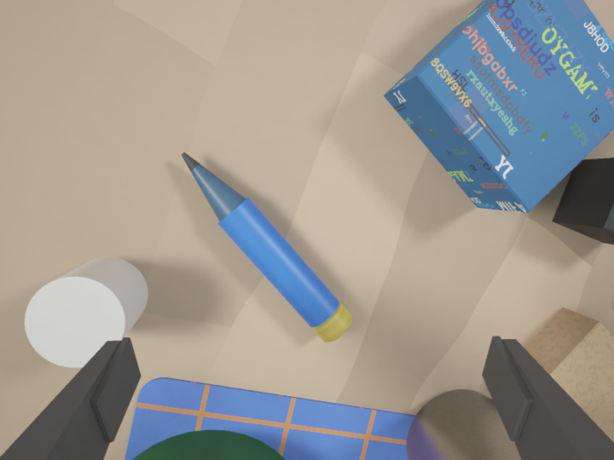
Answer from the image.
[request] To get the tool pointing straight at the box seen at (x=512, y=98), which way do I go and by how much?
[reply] 81mm right, then 48mm up
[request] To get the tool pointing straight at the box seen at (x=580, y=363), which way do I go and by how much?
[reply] 132mm right, then 72mm down
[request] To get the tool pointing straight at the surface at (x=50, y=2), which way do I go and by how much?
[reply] 110mm left, then 81mm up
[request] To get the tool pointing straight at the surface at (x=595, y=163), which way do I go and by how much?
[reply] 141mm right, then 11mm up
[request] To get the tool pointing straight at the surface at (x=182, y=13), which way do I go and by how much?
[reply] 56mm left, then 77mm up
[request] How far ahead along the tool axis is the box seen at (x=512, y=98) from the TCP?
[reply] around 92mm
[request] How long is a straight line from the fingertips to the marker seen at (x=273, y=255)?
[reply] around 77mm
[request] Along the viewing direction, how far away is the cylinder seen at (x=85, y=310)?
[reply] around 159mm
